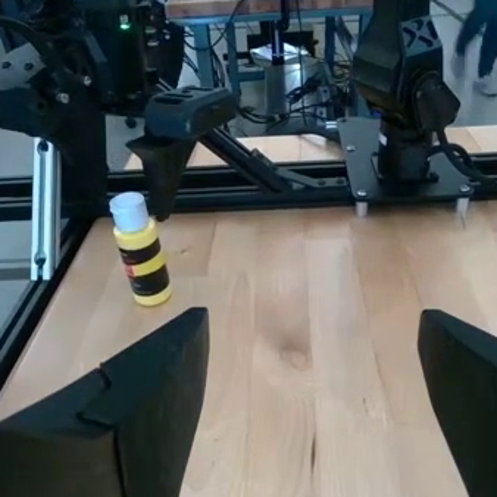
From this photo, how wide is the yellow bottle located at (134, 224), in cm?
3.2 centimetres

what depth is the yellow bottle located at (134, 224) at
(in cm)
37.3 centimetres

